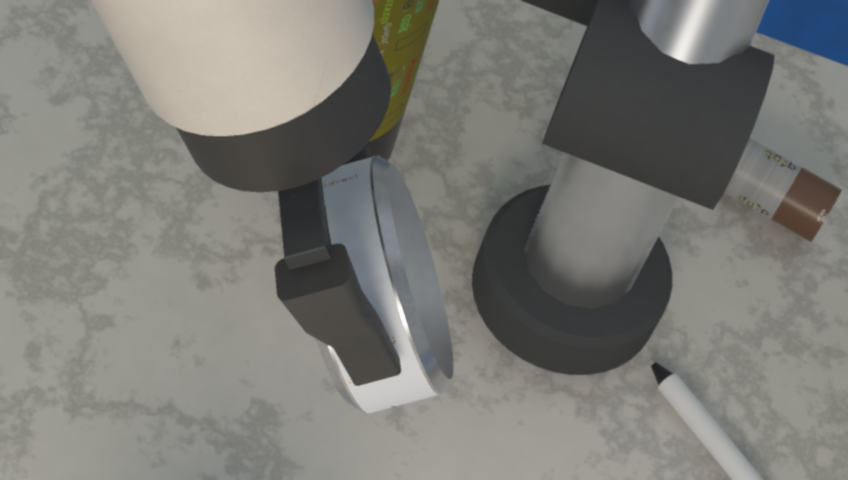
**Please determine how far apart the battery near (x=782, y=190) and the surface at (x=641, y=37) are. Answer in cm. Roughly is fine.**
roughly 23 centimetres

**How much distance separates the camera from the surface at (x=152, y=446) in cm? Roughly is fine.**
roughly 92 centimetres

**From where this photo was taken, how far away is the battery near (x=782, y=190) in cm? Roughly is fine.**
roughly 105 centimetres

**The surface at (x=671, y=46) — depth in cm? Roughly is fine.**
roughly 84 centimetres

**What distance separates the surface at (x=641, y=37) from the camera in cm? Roughly is fine.**
roughly 85 centimetres

**what depth is the surface at (x=535, y=226) at
Answer in cm. Roughly is fine.**
roughly 96 centimetres

**140 centimetres: is the surface at (x=81, y=225) farther than that from the camera?**
no

